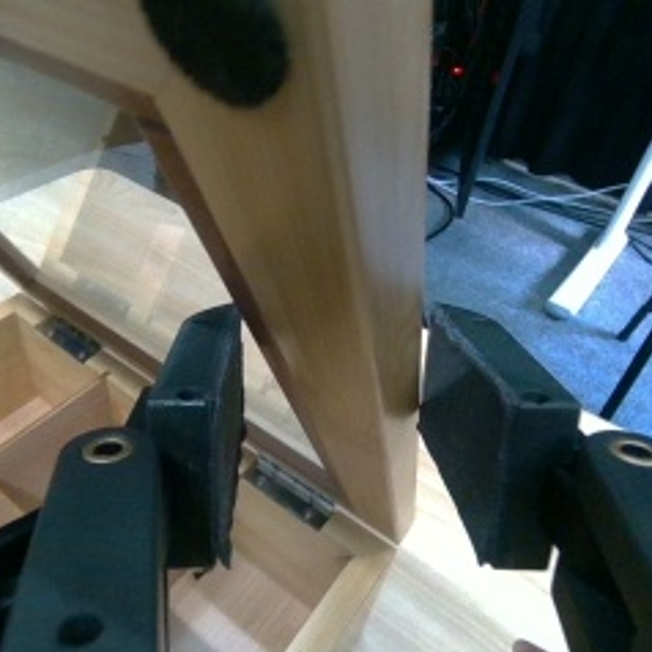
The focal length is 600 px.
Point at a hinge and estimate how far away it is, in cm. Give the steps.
Pixel: (286, 489)
Edge pixels: (254, 466), (328, 519)
Apparent size = sqrt((328 - 254)^2 + (519 - 466)^2) = 91 px
Physical size ≈ 3.6 cm
Distance = focal length * physical size / apparent size = 600 * 3.6 / 91 = 23.7 cm
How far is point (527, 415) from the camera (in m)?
0.072
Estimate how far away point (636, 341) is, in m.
1.365
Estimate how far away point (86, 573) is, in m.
0.051
